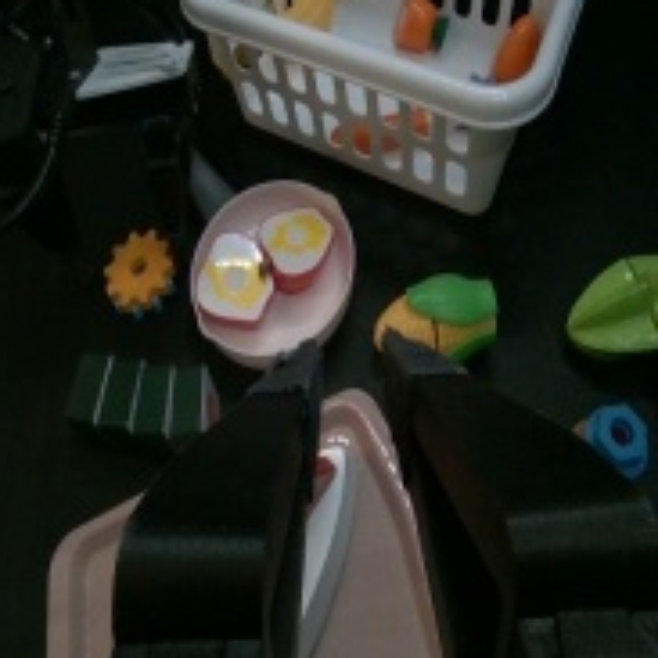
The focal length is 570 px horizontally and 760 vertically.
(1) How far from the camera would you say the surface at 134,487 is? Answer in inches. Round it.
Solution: 15 inches or so.
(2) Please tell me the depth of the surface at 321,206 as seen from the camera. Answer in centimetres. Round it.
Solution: Maybe 43 centimetres.
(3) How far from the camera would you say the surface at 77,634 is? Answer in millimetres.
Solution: 333 millimetres, roughly.
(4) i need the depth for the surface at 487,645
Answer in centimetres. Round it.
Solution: The camera is 10 centimetres from the surface at 487,645.
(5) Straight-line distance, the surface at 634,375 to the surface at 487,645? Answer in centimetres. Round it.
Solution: The distance is about 33 centimetres.
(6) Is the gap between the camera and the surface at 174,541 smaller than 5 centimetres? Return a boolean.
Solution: false
